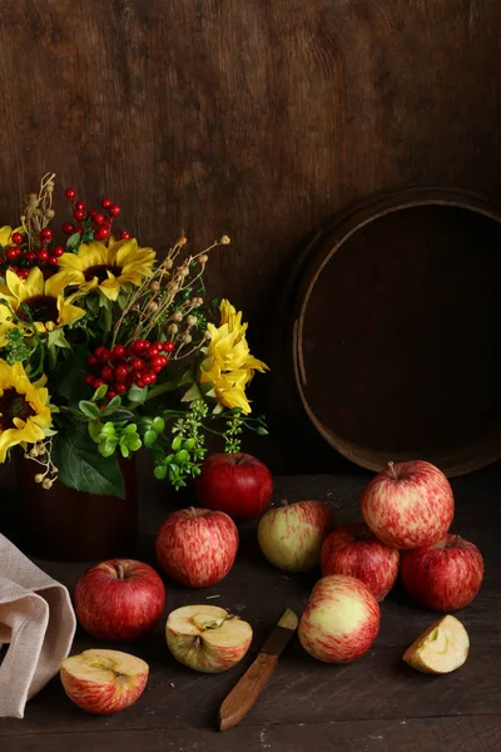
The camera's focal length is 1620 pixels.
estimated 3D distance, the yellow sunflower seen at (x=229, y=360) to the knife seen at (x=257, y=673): 27 centimeters
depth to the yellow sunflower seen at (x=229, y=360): 141 centimeters
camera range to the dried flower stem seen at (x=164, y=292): 142 centimeters
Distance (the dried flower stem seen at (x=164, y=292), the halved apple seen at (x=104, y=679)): 35 centimeters
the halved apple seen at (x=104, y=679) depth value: 127 centimeters
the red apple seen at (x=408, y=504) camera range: 142 centimeters
